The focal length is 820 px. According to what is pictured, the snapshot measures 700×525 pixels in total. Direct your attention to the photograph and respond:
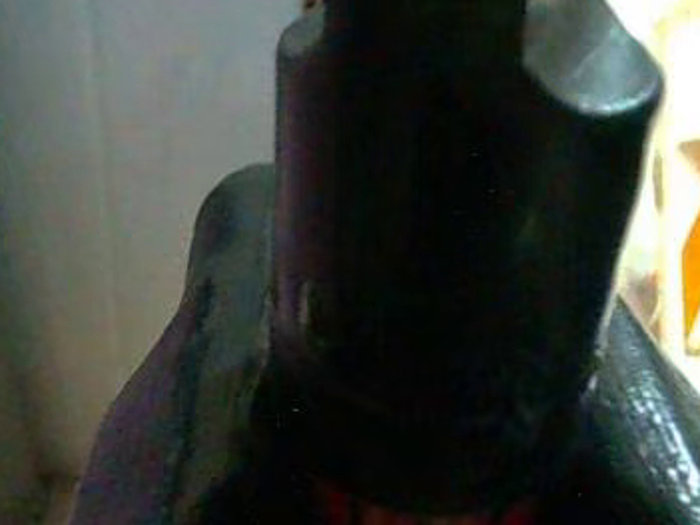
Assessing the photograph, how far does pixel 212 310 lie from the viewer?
0.067m

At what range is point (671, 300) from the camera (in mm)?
1162

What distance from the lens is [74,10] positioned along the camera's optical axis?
2.088ft

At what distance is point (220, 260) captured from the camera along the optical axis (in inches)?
2.84

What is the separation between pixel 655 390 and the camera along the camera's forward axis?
0.063 metres

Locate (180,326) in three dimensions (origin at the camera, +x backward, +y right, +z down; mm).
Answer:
(-68, -14, 5)

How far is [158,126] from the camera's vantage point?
2.255 ft

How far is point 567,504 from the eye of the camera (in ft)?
0.203

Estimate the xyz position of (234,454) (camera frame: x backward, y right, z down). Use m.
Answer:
(-0.057, -0.008, 0.013)

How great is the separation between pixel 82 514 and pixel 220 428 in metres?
0.011

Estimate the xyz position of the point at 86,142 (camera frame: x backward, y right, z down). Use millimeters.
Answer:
(-707, -231, -105)

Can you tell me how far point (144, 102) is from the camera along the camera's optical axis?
676mm

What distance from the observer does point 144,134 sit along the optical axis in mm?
695
